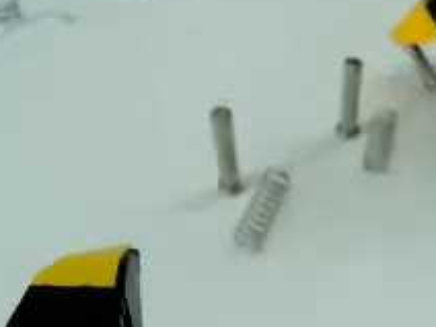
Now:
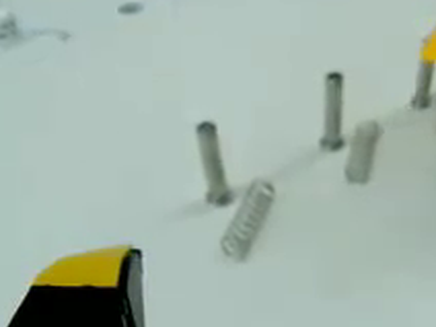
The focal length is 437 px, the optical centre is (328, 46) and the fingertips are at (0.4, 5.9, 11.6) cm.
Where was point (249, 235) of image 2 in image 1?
[263, 225]
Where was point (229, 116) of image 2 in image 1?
[242, 101]
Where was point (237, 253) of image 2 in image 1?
[250, 244]
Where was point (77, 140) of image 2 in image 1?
[81, 127]
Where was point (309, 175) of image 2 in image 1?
[325, 164]
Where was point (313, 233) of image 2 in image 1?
[330, 223]
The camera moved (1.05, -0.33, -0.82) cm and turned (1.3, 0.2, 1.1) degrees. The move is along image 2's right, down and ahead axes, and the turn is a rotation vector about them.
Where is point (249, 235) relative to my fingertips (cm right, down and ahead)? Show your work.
In image 1: (263, 225)
Lens distortion: too large to triangulate
Estimated depth: about 23.3 cm
Right of the camera: about -4.6 cm
Down from the camera: about 11.0 cm
From the fingertips = (right, down, depth) - fingertips = (-4.6, 11.0, 23.3) - (0.4, 5.9, 11.6) = (-5.0, 5.1, 11.7) cm
If I closed now, would that point be between the fingertips? no
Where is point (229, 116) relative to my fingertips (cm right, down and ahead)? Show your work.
In image 1: (242, 101)
Lens distortion: too large to triangulate
Estimated depth: about 33.8 cm
Right of the camera: about -7.9 cm
Down from the camera: about 5.6 cm
From the fingertips = (right, down, depth) - fingertips = (-7.9, 5.6, 33.8) - (0.4, 5.9, 11.6) = (-8.3, -0.3, 22.2) cm
If I closed now, would that point be between the fingertips? no
